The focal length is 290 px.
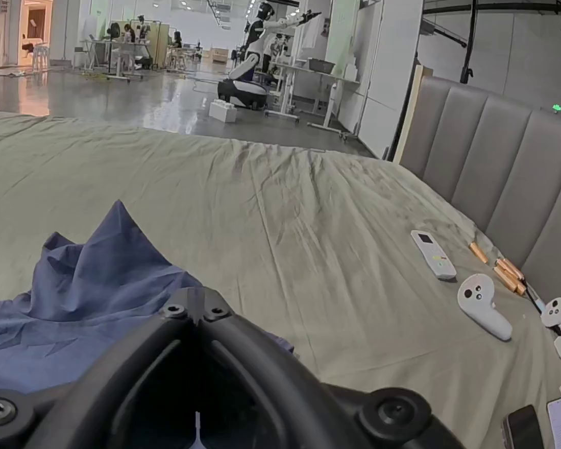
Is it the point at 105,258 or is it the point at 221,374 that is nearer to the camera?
the point at 221,374

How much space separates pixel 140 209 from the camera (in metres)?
0.45

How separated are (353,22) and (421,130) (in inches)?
123.85

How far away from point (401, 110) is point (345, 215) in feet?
7.39

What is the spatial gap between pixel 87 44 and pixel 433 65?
9.22m

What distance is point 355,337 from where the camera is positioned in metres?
0.35

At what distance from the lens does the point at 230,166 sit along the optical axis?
2.291 feet

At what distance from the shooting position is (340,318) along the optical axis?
37.2 cm

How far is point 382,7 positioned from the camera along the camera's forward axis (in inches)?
104.70

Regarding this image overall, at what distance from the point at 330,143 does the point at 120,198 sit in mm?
2998

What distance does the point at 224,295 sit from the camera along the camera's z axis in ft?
1.15

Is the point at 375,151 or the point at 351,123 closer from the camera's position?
the point at 375,151

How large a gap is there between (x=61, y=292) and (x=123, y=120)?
278.9 cm

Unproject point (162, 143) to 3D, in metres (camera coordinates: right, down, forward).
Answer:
(-0.319, -0.218, 0.722)

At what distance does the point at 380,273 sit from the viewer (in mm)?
474

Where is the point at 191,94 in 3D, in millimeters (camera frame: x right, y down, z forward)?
(-1368, -2081, 4148)

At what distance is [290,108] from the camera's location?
4.35 meters

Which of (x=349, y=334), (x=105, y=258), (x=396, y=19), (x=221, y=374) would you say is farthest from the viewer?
(x=396, y=19)

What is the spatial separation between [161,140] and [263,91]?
338.2 centimetres

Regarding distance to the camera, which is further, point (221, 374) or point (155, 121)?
point (155, 121)

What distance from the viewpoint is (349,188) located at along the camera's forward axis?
755 millimetres

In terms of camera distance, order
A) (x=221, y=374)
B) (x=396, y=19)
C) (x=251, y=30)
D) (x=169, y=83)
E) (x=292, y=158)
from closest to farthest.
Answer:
(x=221, y=374), (x=292, y=158), (x=396, y=19), (x=251, y=30), (x=169, y=83)

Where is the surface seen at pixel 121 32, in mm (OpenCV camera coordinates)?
(-3323, -4195, 4660)
